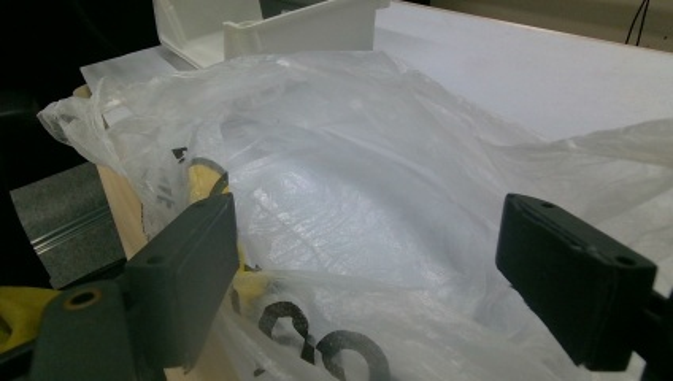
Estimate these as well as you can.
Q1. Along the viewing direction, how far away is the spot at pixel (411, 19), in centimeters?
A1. 52 cm

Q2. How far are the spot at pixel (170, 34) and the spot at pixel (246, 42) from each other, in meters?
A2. 0.27 m

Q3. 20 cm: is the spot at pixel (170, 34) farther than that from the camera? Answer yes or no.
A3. Yes

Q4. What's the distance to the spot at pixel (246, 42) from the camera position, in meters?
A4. 0.31 m

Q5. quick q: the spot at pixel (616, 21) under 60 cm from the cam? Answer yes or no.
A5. No

